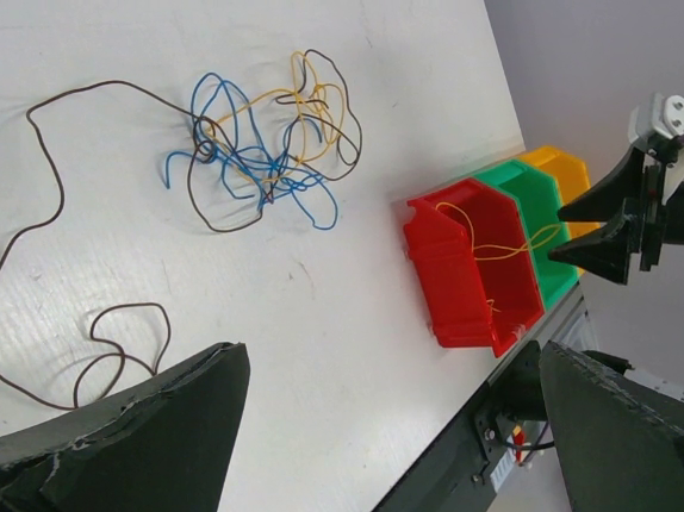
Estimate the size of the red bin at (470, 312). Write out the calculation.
Real size ≈ 19.3 cm
Edge pixels: (449, 185), (502, 353)
Apparent size = √((502 − 449)² + (353 − 185)²) = 176 px
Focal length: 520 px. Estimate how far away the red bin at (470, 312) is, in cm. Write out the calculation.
Distance = focal length × real size / apparent size = 520 × 19.3 / 176 = 57.0 cm
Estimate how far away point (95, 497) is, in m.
0.076
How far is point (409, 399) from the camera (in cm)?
54.1
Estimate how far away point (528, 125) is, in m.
0.843
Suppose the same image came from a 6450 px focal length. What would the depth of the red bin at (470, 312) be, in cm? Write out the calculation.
Distance = focal length × real size / apparent size = 6450 × 19.3 / 176 = 707.3 cm
